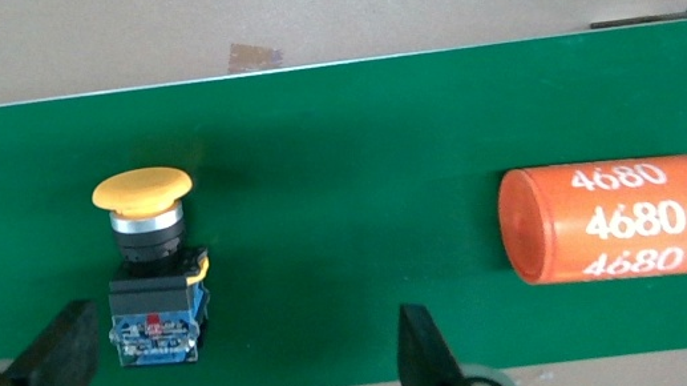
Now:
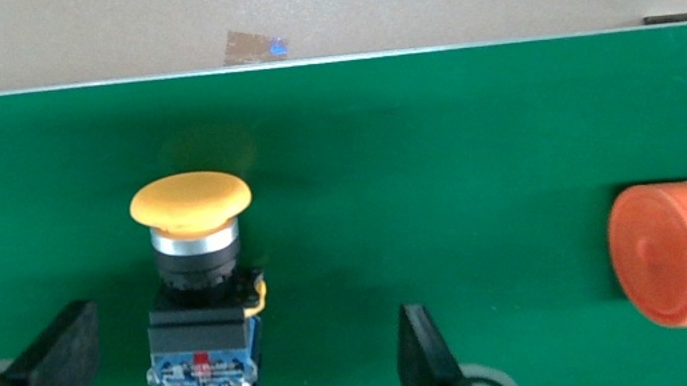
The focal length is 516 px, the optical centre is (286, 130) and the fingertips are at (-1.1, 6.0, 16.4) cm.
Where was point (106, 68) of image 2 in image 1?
[126, 78]
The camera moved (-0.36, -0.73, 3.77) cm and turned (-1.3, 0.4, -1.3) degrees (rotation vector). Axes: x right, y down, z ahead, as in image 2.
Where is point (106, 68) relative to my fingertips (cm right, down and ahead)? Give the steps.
Match in image 1: (126, 78)
Lens distortion: small
Corrected for the turn = (126, 78) rotated by (1.3, -0.4, 1.3) degrees = (123, 62)
Shift in x = 123 - 106 = 17 px
Pixels from centre = 123 - 286 = -163 px
Depth = (focal length * move right - pixels from centre * move ahead) / shift = (516 * (-0.36) - (-163) * 3.77) / 17 = (-185.76 - (-614.51)) / 17 = 428.75 / 17 = 25.2 cm
Right of the camera = (x - centre x) * depth / focal length = (106 - 286) * 25.2 / 516 = -8.8 cm
Down from the camera = (y - centre y) * depth / focal length = (68 - 130) * 25.2 / 516 = -3.0 cm
Offset = (right, down, depth) - fingertips = (-8.8, -3.0, 25.2) - (-1.1, 6.0, 16.4) = (-7.7, -9.0, 8.8) cm
Between the fingers? no
